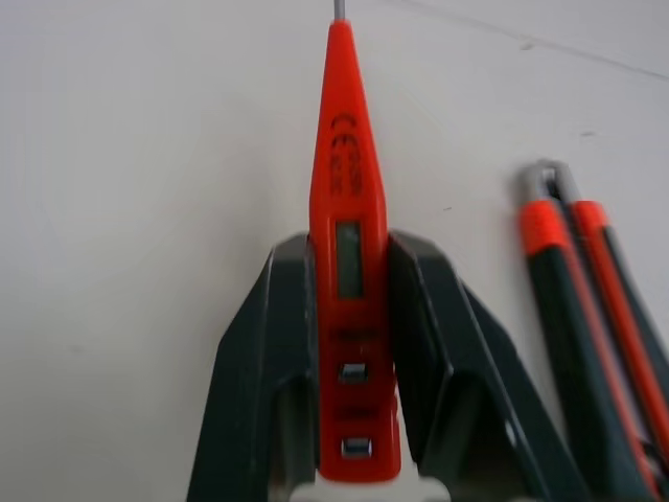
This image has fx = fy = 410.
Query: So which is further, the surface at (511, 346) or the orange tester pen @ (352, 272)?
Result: the orange tester pen @ (352, 272)
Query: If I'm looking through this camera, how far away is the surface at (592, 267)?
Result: 14.3 centimetres
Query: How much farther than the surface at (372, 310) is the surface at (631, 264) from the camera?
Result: 6.7 centimetres
